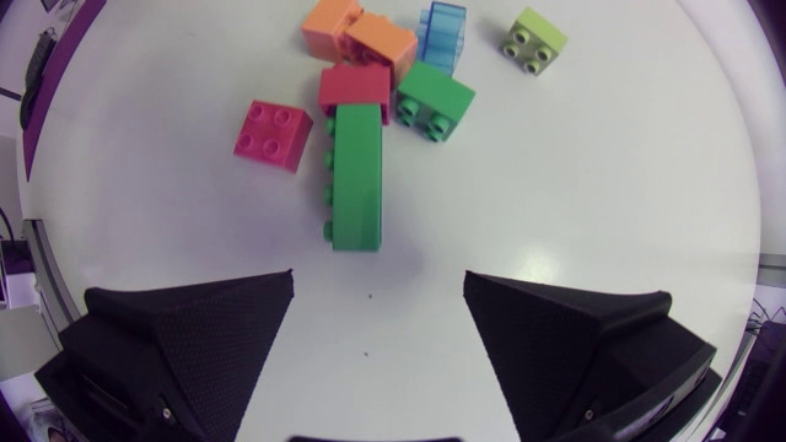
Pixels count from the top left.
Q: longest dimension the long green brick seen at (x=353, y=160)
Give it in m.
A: 0.061
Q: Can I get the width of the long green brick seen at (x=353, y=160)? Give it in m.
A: 0.019
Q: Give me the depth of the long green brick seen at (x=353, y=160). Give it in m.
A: 0.113
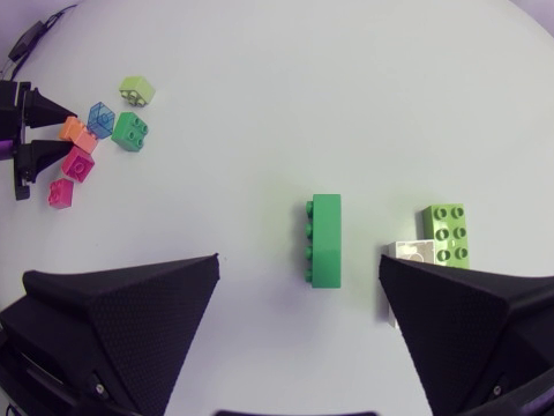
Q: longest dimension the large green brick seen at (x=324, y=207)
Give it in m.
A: 0.061
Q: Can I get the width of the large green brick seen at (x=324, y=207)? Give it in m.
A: 0.019
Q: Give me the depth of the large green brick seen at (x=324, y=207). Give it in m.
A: 0.174
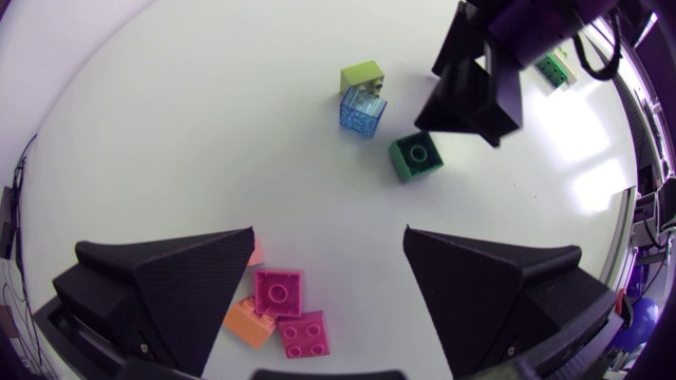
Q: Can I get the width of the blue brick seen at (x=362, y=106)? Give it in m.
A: 0.029
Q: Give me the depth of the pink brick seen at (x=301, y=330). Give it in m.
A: 0.137
